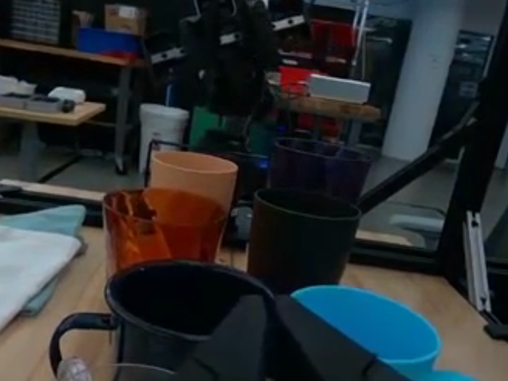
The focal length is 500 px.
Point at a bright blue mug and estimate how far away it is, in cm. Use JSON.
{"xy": [375, 319], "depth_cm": 29.7}
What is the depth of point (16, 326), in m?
0.47
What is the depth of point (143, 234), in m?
0.33
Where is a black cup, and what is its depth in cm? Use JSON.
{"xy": [304, 226], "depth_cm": 32.9}
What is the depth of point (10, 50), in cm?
422.2
